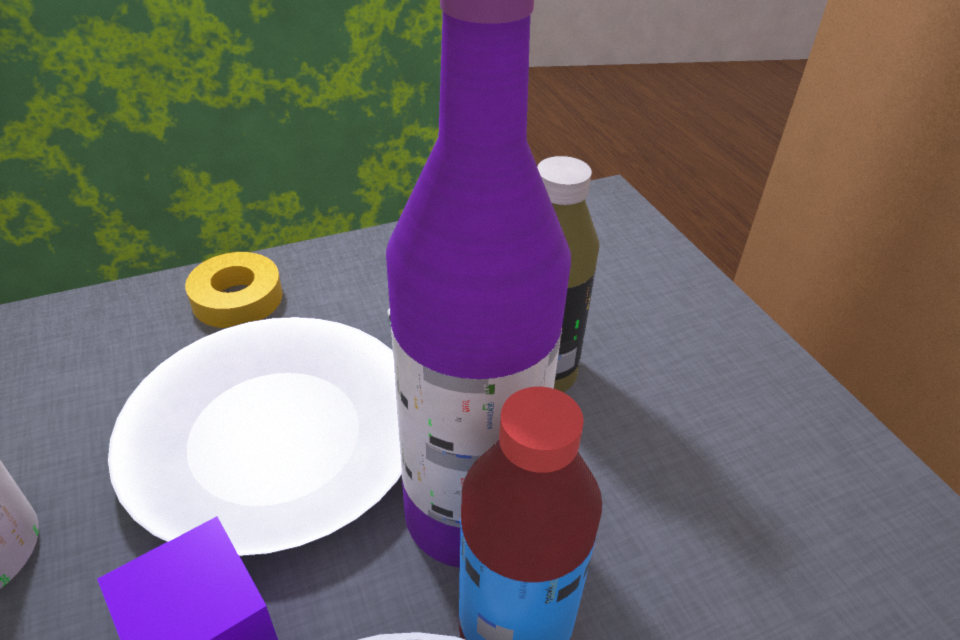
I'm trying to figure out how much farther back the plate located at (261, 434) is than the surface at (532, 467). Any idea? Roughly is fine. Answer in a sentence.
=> From the camera, the plate located at (261, 434) is more distant than the surface at (532, 467) by 19 centimetres.
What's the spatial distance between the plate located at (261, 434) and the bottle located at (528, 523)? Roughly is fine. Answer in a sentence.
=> Taking depth into account, the plate located at (261, 434) and the bottle located at (528, 523) are 24 centimetres apart.
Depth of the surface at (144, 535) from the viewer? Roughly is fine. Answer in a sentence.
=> Judging by eye, the surface at (144, 535) is 41 centimetres from the camera.
